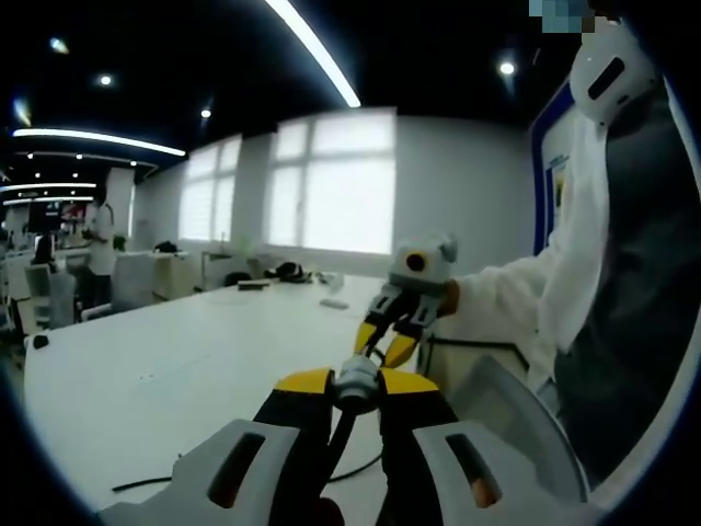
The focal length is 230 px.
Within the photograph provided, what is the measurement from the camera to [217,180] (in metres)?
3.090

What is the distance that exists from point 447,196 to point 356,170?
106.5 cm

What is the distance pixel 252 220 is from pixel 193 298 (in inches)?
83.41

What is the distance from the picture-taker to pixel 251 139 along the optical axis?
285.9 cm

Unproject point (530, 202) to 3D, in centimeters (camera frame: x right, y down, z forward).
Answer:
(196.5, -69.4, 194.7)

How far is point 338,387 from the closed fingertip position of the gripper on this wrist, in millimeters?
26

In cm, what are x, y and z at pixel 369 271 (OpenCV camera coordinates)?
(18.1, 7.3, 260.6)

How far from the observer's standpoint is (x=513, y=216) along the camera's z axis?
2.042m

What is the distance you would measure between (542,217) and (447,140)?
1.339 m

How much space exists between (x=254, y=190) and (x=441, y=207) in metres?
2.440

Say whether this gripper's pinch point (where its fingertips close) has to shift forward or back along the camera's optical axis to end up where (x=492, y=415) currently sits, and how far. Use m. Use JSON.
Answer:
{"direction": "forward", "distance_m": 0.092}

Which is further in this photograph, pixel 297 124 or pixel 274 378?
pixel 297 124

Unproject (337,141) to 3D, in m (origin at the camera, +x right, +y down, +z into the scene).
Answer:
(-0.190, -1.493, 2.534)

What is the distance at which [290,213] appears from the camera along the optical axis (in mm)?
2795

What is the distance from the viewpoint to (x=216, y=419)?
33.1 centimetres

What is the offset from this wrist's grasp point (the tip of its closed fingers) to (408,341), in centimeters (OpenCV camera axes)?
(5.5, 2.3, 11.7)

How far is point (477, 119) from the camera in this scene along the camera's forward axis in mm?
2024

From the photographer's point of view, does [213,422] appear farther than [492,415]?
Yes

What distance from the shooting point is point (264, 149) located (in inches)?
110.86

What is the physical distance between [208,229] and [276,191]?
145.5 cm

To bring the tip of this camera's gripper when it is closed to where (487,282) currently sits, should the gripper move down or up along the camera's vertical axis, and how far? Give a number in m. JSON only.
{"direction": "up", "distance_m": 0.030}

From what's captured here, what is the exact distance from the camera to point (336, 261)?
8.855ft

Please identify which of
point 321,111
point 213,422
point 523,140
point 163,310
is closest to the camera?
point 213,422

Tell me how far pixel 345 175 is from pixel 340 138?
20.01 inches

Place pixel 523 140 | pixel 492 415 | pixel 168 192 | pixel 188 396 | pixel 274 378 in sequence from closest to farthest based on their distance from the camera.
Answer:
pixel 492 415 < pixel 188 396 < pixel 274 378 < pixel 523 140 < pixel 168 192

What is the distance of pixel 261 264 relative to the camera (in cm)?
224.9

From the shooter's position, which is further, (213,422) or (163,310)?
(163,310)
